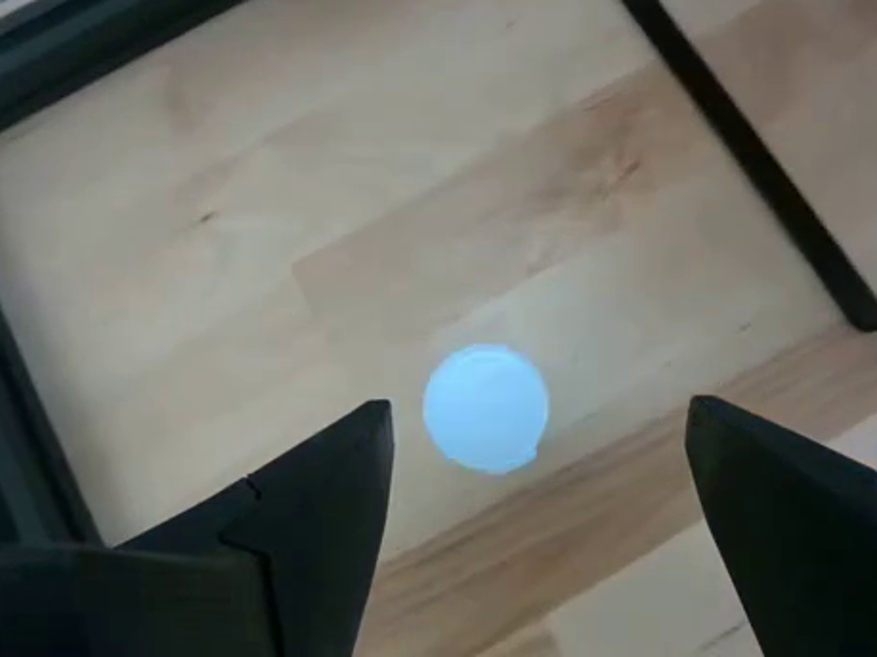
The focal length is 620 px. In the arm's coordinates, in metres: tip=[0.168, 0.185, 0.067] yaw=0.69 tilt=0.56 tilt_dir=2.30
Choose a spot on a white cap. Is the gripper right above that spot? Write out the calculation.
White cap: at (486, 407)
Where the gripper would land: (534, 430)
Error right in the image ≈ -0.010 m
Error up in the image ≈ 0.004 m
Image right, in the arm's axes = (cos(yaw), sin(yaw)) = (cos(0.69), sin(0.69)) = (0.771, 0.637)
Image up, in the arm's axes = (-sin(yaw), cos(yaw)) = (-0.637, 0.771)
Move = error right * image right + error up * image up = -0.010 * (0.771, 0.637) + 0.004 * (-0.637, 0.771) = (-0.010, -0.003) m
New position = tip + move = (0.168, 0.185) + (-0.010, -0.003) = (0.158, 0.182) m
Distance to move = sqrt((-0.010)^2 + (-0.003)^2) = 0.010 m
Lined up (within 0.02 m)? 0.010 < 0.02, so yes
